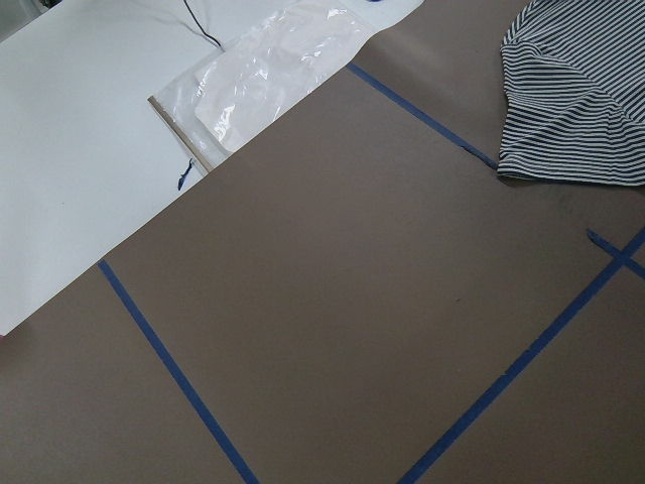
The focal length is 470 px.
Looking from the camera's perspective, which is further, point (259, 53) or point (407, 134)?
point (259, 53)

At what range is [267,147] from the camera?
0.593 m

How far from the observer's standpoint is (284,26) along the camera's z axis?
2.737 feet

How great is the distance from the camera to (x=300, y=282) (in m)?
0.505

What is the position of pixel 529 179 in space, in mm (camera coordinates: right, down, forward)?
(225, -70, 510)

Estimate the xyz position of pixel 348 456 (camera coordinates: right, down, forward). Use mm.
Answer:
(23, 192, 425)

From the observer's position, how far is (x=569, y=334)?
436 millimetres

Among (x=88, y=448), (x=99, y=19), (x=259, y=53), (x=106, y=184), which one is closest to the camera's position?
(x=88, y=448)

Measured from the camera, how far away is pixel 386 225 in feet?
1.697

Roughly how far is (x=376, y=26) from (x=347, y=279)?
51.2cm

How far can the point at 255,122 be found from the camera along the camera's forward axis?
2.457 ft

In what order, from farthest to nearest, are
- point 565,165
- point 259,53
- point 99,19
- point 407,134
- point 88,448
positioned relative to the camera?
point 99,19 → point 259,53 → point 407,134 → point 565,165 → point 88,448

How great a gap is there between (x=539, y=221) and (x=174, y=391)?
1.361 ft

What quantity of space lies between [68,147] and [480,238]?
0.690 m

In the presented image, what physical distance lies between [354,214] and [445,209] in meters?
0.101

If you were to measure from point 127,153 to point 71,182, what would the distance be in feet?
0.334

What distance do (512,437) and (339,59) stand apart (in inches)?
24.33

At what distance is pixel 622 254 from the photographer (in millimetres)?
459

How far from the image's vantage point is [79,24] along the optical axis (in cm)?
93.5

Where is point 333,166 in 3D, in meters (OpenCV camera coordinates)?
(0.012, -0.094, 0.564)

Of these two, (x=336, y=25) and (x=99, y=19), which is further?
(x=99, y=19)

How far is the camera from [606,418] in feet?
1.316

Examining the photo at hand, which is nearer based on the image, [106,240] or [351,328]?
[351,328]
